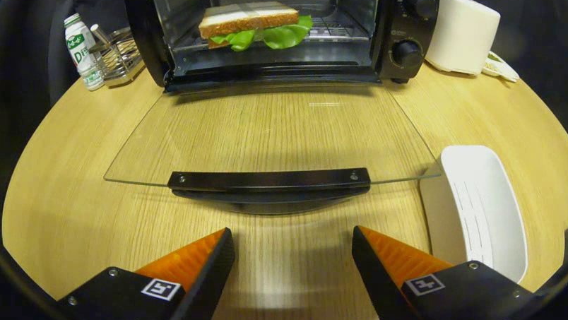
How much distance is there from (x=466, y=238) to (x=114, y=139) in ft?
1.173

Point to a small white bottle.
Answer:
(83, 51)

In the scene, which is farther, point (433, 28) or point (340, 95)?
point (340, 95)

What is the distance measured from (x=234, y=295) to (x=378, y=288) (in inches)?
3.85

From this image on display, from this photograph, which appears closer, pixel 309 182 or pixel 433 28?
pixel 309 182

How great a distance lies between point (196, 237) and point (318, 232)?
93mm

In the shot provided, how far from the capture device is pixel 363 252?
0.410 ft

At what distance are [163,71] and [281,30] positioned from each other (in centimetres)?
14.5

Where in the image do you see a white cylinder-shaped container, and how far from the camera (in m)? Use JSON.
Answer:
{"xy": [462, 31], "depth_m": 0.213}

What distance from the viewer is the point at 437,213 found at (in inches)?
5.56

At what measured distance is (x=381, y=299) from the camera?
0.083 m

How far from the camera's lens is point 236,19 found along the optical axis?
165 millimetres

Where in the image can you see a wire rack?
(119, 57)

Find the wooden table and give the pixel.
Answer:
(63,209)

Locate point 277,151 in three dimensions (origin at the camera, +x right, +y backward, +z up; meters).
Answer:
(-0.005, -0.209, 0.009)

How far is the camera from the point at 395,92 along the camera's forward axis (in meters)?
0.261

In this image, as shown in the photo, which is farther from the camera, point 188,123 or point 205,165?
point 188,123

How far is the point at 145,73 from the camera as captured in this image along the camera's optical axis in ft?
1.033

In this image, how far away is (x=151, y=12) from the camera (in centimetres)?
16.0

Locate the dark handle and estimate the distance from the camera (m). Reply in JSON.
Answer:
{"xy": [269, 180], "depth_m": 0.134}

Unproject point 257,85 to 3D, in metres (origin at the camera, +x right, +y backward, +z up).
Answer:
(-0.030, -0.243, 0.094)

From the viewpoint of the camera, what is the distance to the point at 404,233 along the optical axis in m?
0.154

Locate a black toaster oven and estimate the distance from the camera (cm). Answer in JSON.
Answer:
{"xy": [282, 18], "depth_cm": 17.3}
